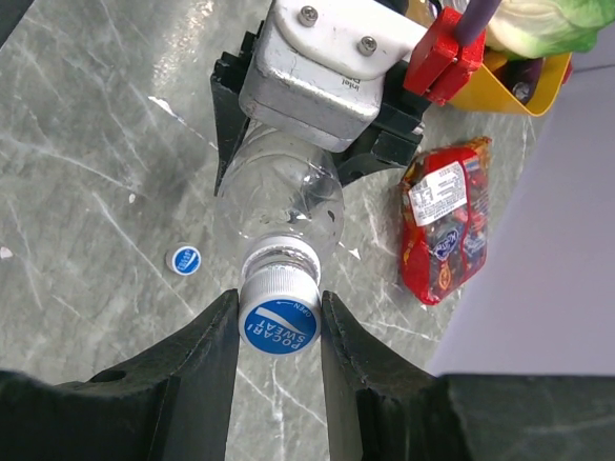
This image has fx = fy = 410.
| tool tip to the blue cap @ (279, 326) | 1.7 centimeters |
